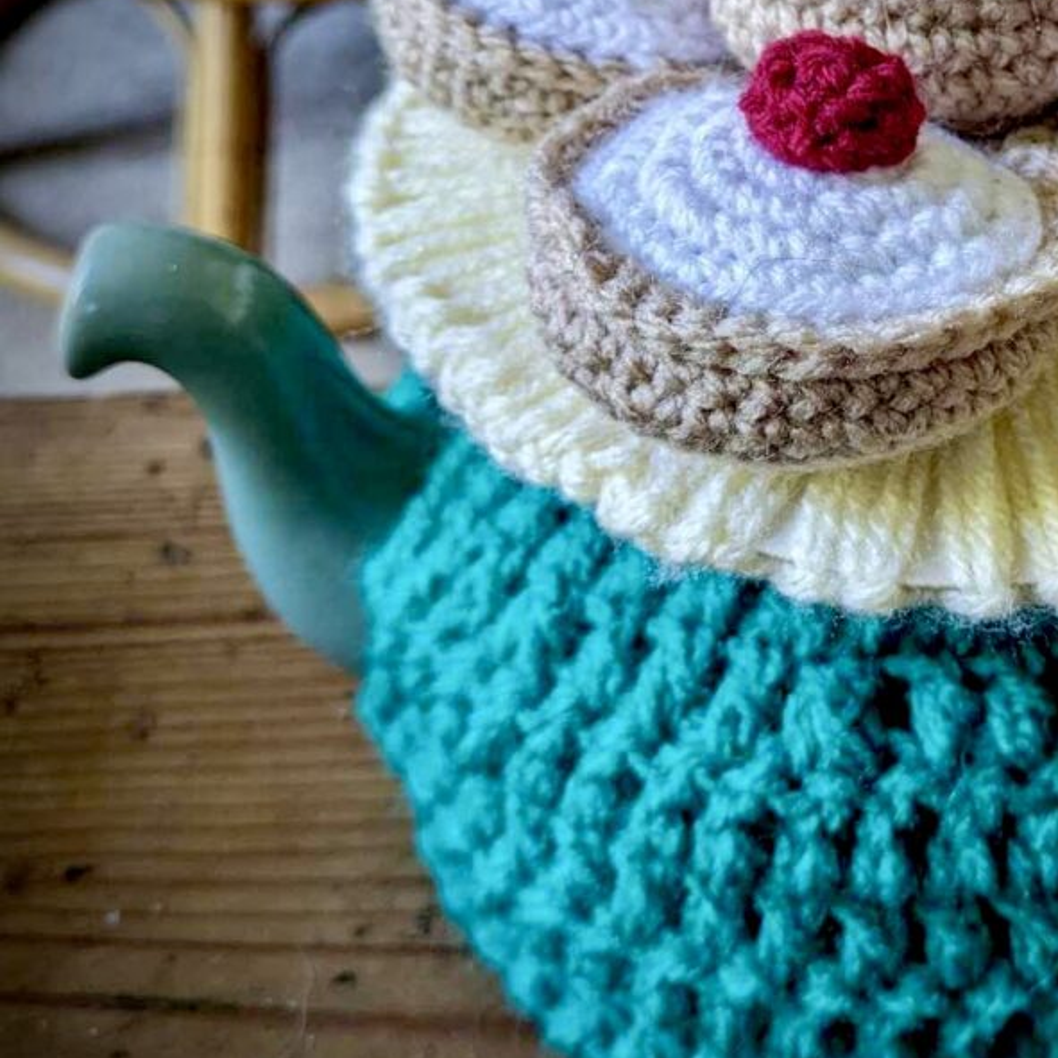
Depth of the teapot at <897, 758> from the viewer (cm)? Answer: Approximately 34.6 cm
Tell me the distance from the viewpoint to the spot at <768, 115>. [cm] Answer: Approximately 33.1 cm
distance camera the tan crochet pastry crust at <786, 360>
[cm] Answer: Approximately 31.3 cm
